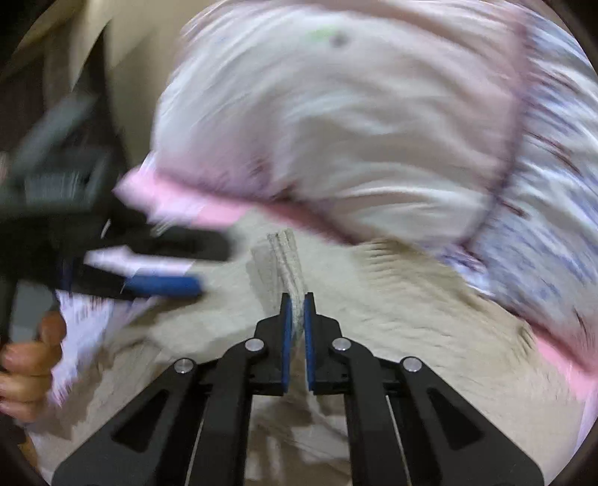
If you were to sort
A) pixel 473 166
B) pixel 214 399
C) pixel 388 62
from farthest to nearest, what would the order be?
pixel 473 166 → pixel 388 62 → pixel 214 399

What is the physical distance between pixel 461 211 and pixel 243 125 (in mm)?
238

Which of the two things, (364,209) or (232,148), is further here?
(232,148)

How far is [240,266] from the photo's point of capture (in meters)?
0.198

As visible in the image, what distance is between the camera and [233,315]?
16.0 cm

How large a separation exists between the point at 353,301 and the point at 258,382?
0.422ft

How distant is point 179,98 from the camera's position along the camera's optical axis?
0.255 metres

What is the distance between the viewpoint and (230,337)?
146 mm

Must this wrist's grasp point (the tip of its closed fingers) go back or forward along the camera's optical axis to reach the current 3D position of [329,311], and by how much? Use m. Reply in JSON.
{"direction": "forward", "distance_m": 0.044}

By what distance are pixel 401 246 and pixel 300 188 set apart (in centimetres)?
12.2

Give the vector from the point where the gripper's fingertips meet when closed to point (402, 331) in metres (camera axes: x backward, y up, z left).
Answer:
(-0.030, -0.032, -0.082)

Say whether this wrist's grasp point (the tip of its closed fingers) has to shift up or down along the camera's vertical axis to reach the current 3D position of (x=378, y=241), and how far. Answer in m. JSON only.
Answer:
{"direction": "up", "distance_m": 0.039}

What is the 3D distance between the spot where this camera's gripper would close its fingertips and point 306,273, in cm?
7.0

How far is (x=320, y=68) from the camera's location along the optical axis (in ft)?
0.500

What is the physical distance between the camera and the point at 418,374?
5.9 cm

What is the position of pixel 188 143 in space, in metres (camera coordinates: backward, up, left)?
(-0.276, 0.142, 0.154)

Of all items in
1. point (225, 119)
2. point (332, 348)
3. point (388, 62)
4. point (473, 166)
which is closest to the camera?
point (332, 348)

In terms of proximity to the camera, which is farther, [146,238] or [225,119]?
[225,119]

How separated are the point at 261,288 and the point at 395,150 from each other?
15.9 cm

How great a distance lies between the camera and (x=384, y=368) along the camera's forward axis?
6.9cm

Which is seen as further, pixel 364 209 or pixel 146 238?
pixel 364 209

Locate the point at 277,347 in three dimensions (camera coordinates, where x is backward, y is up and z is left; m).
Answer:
(-0.081, -0.039, 0.008)

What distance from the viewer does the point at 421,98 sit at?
13.5cm

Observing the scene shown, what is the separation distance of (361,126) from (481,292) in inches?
7.45

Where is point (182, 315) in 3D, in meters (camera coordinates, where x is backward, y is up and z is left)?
(-0.161, -0.057, 0.092)

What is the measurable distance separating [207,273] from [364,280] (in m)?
0.137

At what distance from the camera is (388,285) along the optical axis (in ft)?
0.617
